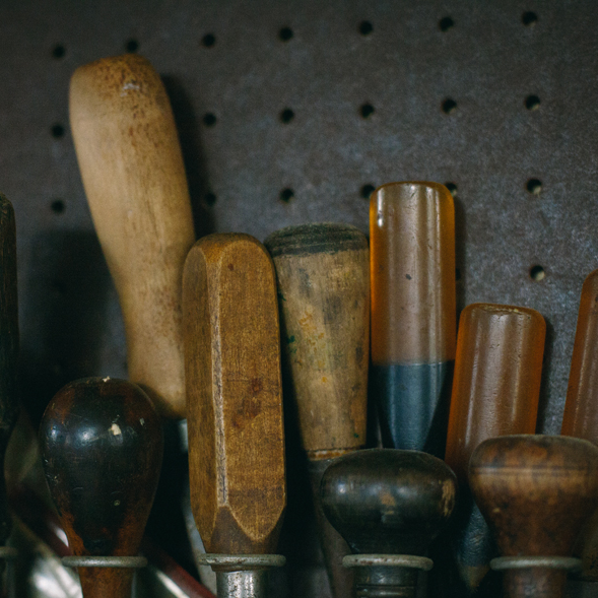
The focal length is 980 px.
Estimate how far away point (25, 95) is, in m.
0.377
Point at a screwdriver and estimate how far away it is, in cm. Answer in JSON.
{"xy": [325, 357], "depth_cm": 30.9}
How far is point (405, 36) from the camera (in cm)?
34.4
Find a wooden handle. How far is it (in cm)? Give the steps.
Position in the image: (137, 210)
Edge pixels: (113, 58), (171, 414)
Size in the image = sqrt((171 - 113)^2 + (414 - 58)^2) = 361 px
Real size: about 12.0 cm
Depth = focal length * real size / size in the image = 980 * 12.0 / 361 = 32.6 cm
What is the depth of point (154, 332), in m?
0.325
